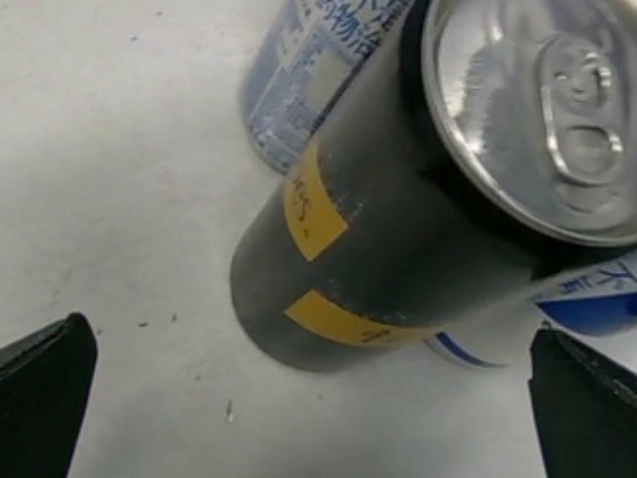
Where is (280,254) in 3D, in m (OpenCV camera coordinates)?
(-0.009, 0.004, 0.186)

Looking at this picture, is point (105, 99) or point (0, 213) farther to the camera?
point (105, 99)

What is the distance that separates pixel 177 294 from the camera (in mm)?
238

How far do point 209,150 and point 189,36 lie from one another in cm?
4.3

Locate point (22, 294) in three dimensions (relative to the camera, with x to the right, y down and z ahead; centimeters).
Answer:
(-8.5, 1.6, 22.3)

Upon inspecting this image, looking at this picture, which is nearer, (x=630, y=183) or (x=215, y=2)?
(x=630, y=183)

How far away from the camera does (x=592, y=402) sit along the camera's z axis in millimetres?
112

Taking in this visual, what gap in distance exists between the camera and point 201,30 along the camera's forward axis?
0.884ft

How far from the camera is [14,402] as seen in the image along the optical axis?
116mm

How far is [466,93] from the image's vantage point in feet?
0.380

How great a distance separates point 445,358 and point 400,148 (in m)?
0.154

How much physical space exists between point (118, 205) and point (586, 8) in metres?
0.158

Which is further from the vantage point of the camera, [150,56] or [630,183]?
[150,56]

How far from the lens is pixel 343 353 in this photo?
0.207 metres

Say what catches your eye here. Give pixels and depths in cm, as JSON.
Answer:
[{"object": "dark can", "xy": [459, 170], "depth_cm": 11.2}]

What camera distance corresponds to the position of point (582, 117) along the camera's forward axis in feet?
0.390

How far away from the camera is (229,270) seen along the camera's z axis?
0.246 metres
